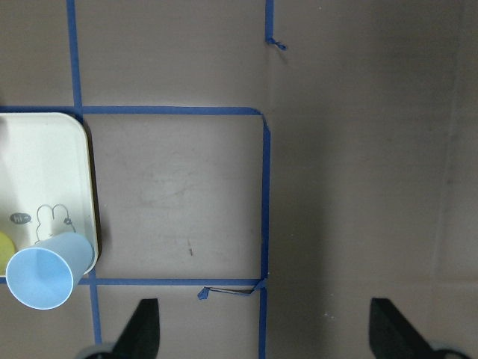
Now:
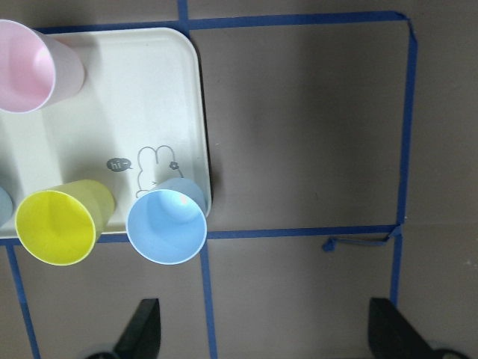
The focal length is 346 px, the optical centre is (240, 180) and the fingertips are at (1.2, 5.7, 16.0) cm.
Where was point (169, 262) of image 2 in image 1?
[42, 309]
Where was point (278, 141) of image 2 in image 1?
[159, 205]
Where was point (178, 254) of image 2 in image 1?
[52, 301]
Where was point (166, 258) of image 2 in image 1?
[41, 304]
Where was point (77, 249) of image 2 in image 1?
out of view
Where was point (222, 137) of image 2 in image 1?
[110, 200]
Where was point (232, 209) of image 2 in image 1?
[119, 259]
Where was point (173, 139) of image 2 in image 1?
[67, 200]
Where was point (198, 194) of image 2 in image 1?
[82, 247]
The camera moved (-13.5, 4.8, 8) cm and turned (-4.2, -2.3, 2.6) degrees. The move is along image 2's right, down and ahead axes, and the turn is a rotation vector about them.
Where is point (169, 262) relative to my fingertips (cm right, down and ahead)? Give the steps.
In image 1: (42, 309)
Lens distortion: small
Without the rotation = (42, 309) rotated by (4.2, 2.3, -2.6) degrees = (70, 287)
Parallax in x = 70 - 169 = -99 px
Pixels from centre = 70 - 240 = -170 px
Depth = (focal length · move right - pixels from centre · move ahead) / parallax = (346 · (-13.5) - (-170) · 8) / (-99) = (-4671 - (-1360)) / (-99) = -3311 / (-99) = 33.4 cm
Right of the camera = (x - centre x) · depth / focal length = (169 - 240) · 33.4 / 346 = -6.9 cm
Down from the camera = (y - centre y) · depth / focal length = (262 - 180) · 33.4 / 346 = 7.9 cm
Offset = (right, down, depth) - fingertips = (-6.9, 7.9, 33.4) - (1.2, 5.7, 16.0) = (-8.1, 2.2, 17.4) cm
If I closed now, would that point be between the fingertips? no
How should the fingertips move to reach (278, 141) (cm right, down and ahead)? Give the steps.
In image 1: (159, 205)
Lens distortion: small
Without the rotation = (159, 205) rotated by (4.2, 2.3, -2.6) degrees = (174, 183)
Parallax in x = 174 - 278 = -104 px
Pixels from centre = 174 - 240 = -66 px
Depth = (focal length · move right - pixels from centre · move ahead) / parallax = (346 · (-13.5) - (-66) · 8) / (-104) = (-4671 - (-528)) / (-104) = -4143 / (-104) = 39.8 cm
Right of the camera = (x - centre x) · depth / focal length = (278 - 240) · 39.8 / 346 = 4.4 cm
Down from the camera = (y - centre y) · depth / focal length = (141 - 180) · 39.8 / 346 = -4.5 cm
Offset = (right, down, depth) - fingertips = (4.4, -4.5, 39.8) - (1.2, 5.7, 16.0) = (3.2, -10.2, 23.8) cm
If I closed now, would that point be between the fingertips? no
